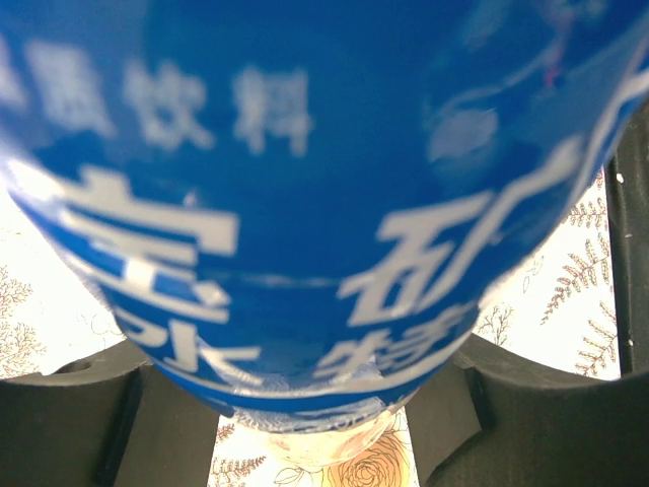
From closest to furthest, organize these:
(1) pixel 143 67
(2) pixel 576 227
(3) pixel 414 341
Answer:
(1) pixel 143 67
(3) pixel 414 341
(2) pixel 576 227

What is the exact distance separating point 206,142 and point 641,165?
220 millimetres

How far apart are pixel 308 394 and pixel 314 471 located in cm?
12.9

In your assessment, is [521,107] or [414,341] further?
[414,341]

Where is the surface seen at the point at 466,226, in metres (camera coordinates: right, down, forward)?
(0.016, -0.002, 0.043)

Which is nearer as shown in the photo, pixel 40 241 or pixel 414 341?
pixel 414 341

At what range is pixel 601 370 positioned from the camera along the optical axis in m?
0.173

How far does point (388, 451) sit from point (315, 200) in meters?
0.165

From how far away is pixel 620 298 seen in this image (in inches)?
7.02

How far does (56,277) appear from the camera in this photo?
0.588ft

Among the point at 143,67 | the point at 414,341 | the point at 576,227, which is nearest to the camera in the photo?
the point at 143,67

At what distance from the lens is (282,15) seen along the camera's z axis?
0.034m

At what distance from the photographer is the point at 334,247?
43 millimetres

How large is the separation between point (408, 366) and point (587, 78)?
0.149 feet

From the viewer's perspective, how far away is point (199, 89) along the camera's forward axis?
35 millimetres

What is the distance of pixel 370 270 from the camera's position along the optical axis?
0.045m

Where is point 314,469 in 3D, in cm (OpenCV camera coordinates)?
(-0.1, 9.6, 17.2)

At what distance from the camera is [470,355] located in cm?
8.5

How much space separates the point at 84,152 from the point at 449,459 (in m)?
0.090

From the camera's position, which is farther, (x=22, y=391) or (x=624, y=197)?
(x=624, y=197)

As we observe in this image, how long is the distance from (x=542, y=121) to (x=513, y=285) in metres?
0.156

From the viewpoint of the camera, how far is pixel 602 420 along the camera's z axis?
42 mm

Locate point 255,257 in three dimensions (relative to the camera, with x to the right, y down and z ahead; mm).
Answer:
(-7, 1, 43)
